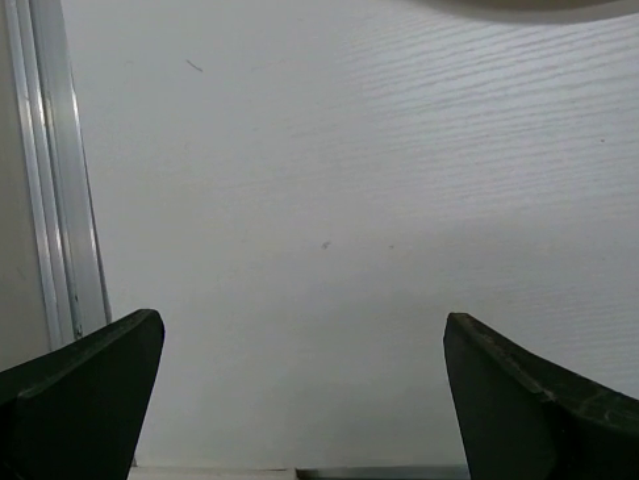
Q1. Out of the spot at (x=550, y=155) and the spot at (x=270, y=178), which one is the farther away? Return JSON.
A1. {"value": "spot at (x=270, y=178)"}

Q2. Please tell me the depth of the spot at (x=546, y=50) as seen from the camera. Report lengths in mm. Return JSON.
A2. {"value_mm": 265}

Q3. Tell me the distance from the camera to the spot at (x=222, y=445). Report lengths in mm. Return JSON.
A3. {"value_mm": 324}

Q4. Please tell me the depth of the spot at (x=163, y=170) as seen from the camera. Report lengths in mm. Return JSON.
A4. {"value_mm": 329}

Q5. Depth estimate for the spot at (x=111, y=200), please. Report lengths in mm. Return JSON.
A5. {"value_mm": 342}

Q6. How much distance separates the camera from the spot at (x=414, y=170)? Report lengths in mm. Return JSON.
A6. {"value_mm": 285}

